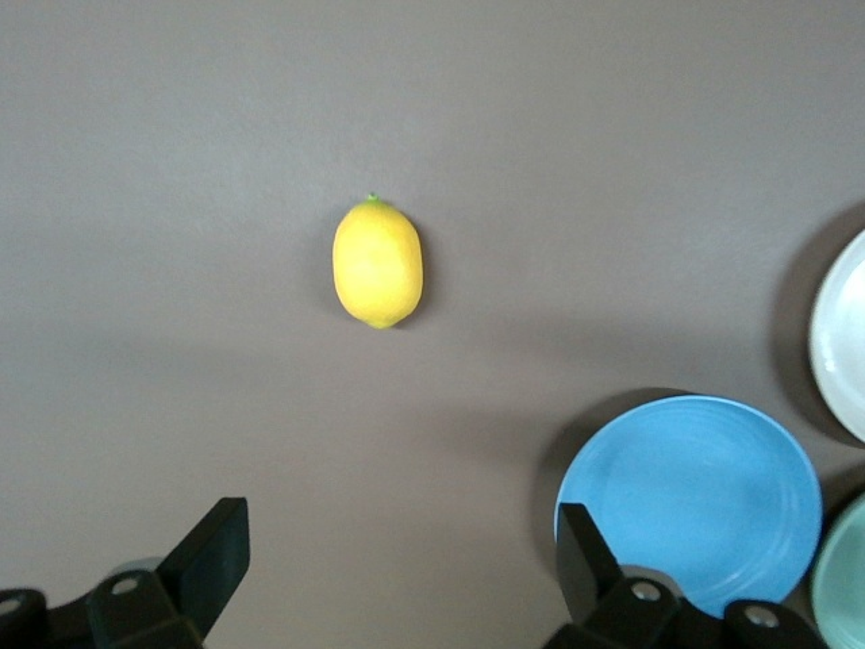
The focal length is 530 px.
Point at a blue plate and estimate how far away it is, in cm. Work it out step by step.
Position in the image: (695, 486)
Endpoints: (597, 435), (812, 557)
Apparent size = sqrt((812 - 597)^2 + (557 - 435)^2) = 247 px
Real size ≈ 18.6 cm
Depth = focal length * real size / apparent size = 530 * 18.6 / 247 = 39.9 cm
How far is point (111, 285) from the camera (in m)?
0.412
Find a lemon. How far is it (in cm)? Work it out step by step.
Position in the image: (376, 242)
Endpoints: (377, 198), (377, 327)
Apparent size = 327 - 198 = 129 px
Real size ≈ 8.9 cm
Depth = focal length * real size / apparent size = 530 * 8.9 / 129 = 36.6 cm
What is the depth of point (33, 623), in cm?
9.5
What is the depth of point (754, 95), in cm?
37.0
